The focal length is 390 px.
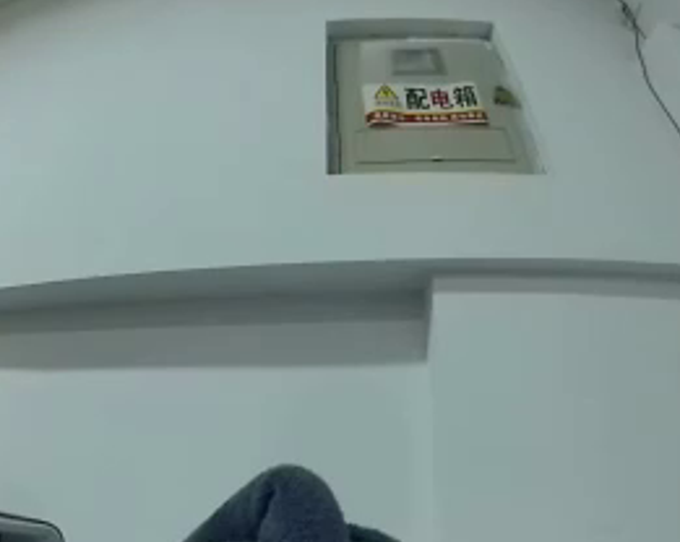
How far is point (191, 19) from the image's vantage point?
3.716 ft

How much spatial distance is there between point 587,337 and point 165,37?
4.491 ft

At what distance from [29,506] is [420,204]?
112.7cm

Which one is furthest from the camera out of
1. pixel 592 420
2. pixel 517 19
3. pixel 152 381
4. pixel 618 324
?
pixel 517 19

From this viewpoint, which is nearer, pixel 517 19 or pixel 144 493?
pixel 144 493

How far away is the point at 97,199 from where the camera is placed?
2.696 ft

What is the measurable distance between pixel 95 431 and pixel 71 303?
32.2 cm

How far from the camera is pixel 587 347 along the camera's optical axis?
2.282ft

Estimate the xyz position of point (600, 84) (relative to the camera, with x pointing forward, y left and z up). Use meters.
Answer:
(0.940, -0.685, 0.515)

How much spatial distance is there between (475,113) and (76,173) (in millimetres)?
979

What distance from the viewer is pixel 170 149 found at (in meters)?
0.87

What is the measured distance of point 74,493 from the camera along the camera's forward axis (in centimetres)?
68.7

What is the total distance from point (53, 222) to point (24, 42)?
3.549 feet

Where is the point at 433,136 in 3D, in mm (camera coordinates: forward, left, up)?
(912, -217, 314)

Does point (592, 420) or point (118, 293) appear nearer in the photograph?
point (592, 420)

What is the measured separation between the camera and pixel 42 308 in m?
0.87

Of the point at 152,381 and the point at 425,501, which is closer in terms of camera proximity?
the point at 425,501

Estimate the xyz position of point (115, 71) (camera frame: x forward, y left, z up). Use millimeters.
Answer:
(1041, 643, 617)

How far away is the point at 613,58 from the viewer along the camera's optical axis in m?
1.00

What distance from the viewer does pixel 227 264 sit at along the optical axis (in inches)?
28.61

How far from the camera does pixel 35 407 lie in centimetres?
77.4

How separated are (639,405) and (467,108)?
2.506 ft

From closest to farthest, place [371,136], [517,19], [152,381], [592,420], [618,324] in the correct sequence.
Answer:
[592,420] → [618,324] → [152,381] → [371,136] → [517,19]
